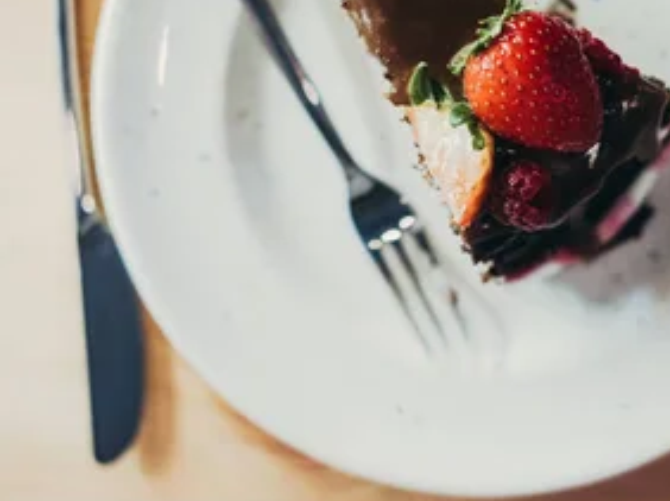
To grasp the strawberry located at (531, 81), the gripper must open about 3.8 centimetres.
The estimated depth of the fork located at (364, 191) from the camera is 72.1 centimetres.
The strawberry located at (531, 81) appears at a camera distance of 64.2 centimetres.
